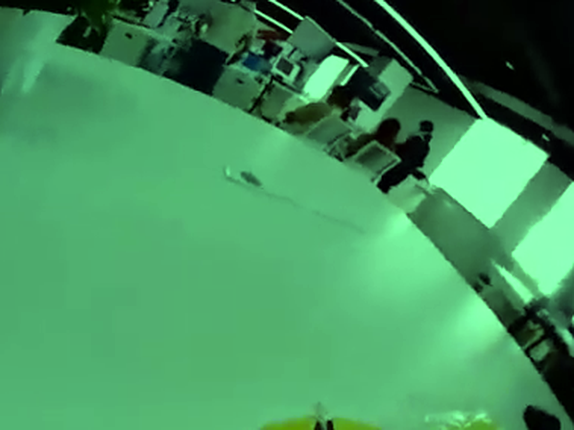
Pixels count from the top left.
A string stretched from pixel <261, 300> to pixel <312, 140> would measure 247.6 cm.
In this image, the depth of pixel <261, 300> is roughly 27.1 cm.
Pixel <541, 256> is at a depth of 352.6 cm.
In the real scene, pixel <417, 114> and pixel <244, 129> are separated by 626.1 cm, point to point.
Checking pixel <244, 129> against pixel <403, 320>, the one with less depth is pixel <403, 320>.
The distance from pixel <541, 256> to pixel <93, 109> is 506.0 cm.
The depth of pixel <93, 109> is 41.1 cm.
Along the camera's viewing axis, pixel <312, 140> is 263.4 cm out.
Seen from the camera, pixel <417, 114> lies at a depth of 607.5 cm.
